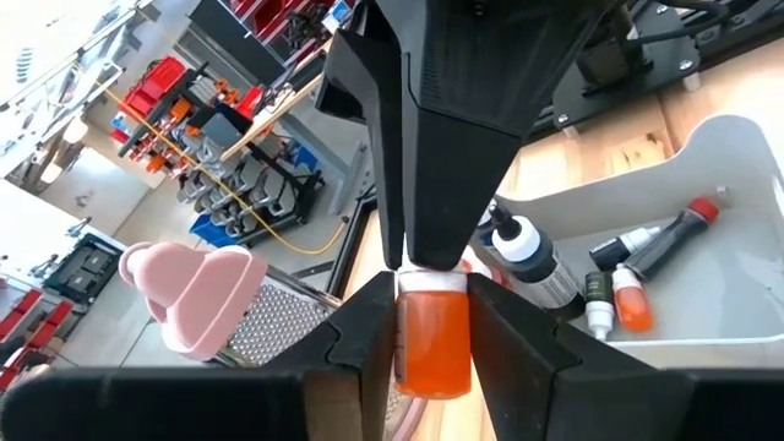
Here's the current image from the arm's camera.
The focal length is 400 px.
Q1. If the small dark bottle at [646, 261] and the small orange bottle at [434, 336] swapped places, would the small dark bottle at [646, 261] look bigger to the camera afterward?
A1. yes

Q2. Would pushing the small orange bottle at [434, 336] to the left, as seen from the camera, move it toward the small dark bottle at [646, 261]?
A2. no

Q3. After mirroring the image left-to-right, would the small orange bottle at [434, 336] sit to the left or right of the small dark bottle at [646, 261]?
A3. right

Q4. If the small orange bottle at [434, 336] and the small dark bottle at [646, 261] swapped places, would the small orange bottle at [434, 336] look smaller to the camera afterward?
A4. yes

